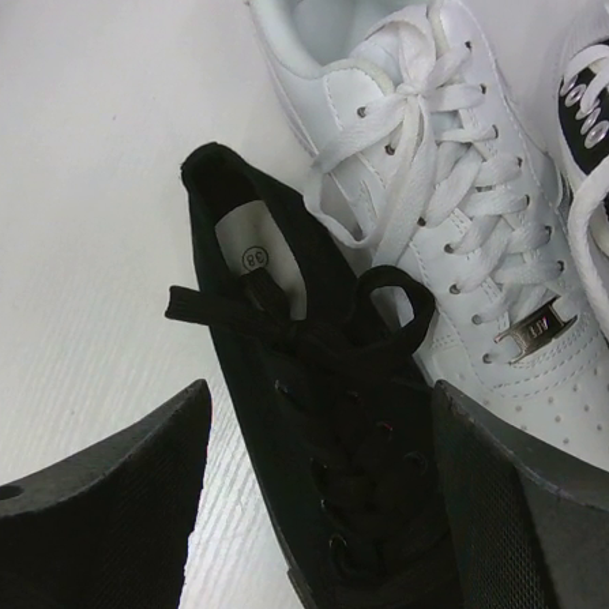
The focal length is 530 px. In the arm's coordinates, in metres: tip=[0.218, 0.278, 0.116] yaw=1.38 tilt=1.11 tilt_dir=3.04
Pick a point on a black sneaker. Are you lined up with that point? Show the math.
Black sneaker: pixel (330, 391)
Where the gripper would land if lowered vertically: (342, 407)
Error right in the image ≈ -0.004 m
Error up in the image ≈ 0.006 m
Image right, in the arm's axes = (cos(yaw), sin(yaw)) = (cos(1.38), sin(1.38)) = (0.190, 0.982)
Image up, in the arm's axes = (-sin(yaw), cos(yaw)) = (-0.982, 0.190)
Move = error right × image right + error up × image up = -0.004 × (0.190, 0.982) + 0.006 × (-0.982, 0.190) = (-0.007, -0.003) m
Goal = tip + move = (0.218, 0.278) + (-0.007, -0.003) = (0.211, 0.275) m
Distance to move = √((-0.007)² + (-0.003)²) = 0.008 m
Lined up (within 0.02 m)? 0.008 < 0.02, so yes
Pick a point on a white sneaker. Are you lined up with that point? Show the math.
White sneaker: pixel (432, 183)
Where the gripper would land if lowered vertically: (342, 407)
Error right in the image ≈ 0.034 m
Error up in the image ≈ 0.066 m
Image right, in the arm's axes = (cos(yaw), sin(yaw)) = (cos(1.38), sin(1.38)) = (0.190, 0.982)
Image up, in the arm's axes = (-sin(yaw), cos(yaw)) = (-0.982, 0.190)
Move = error right × image right + error up × image up = 0.034 × (0.190, 0.982) + 0.066 × (-0.982, 0.190) = (-0.058, 0.046) m
Goal = tip + move = (0.218, 0.278) + (-0.058, 0.046) = (0.160, 0.324) m
Distance to move = √((-0.058)² + 0.046²) = 0.074 m
Lined up (within 0.02 m)? 0.074 ≥ 0.02, so no
